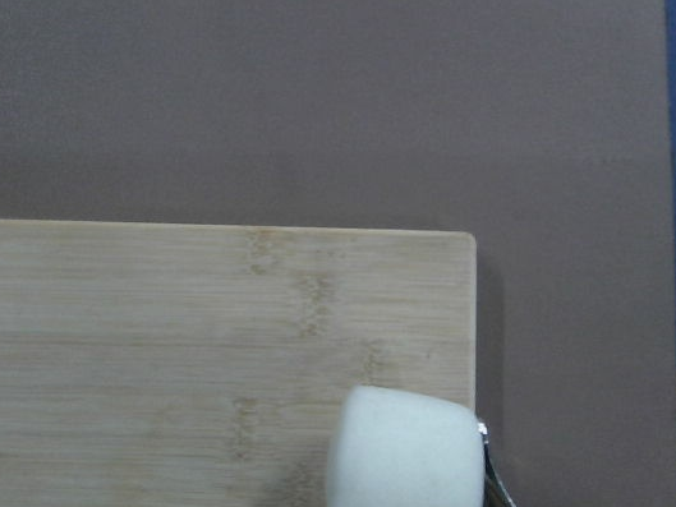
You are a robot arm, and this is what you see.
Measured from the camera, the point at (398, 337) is 0.186 meters away.
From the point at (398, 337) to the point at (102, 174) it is 0.117 meters.
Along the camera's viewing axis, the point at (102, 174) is 0.209 meters out.
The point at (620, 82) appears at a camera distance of 0.210 meters.
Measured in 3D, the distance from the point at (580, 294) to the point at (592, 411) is 0.040 meters.
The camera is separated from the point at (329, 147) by 0.209 meters.
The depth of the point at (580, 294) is 0.203 meters.
